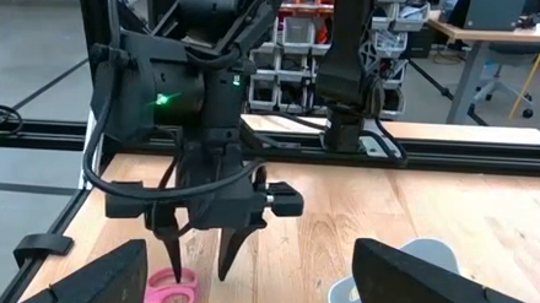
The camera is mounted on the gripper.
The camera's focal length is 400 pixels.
[request] how far sideways is the scissors located at 157,293 from the tool tip
[reply] 6.4 centimeters left
[request] Would the gripper still be short of the scissors located at 157,293 after advancing 10 centimeters in the direction it points?
[reply] Yes
